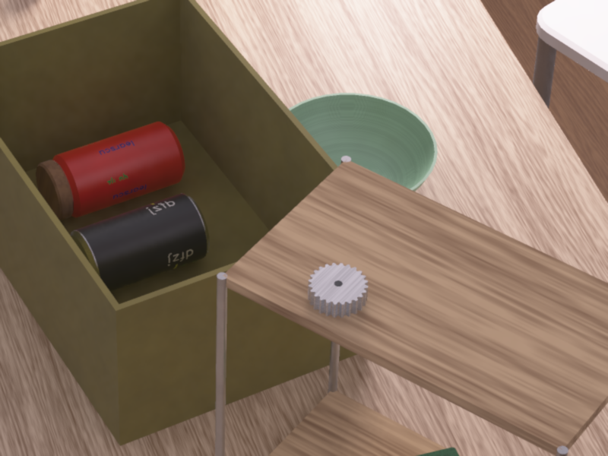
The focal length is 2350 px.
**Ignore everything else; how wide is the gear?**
The span of the gear from edge to edge is 0.05 m.

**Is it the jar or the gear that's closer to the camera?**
Of the jar and the gear, nearest the camera position is the gear.

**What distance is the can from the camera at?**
The depth of the can is 2.21 m.

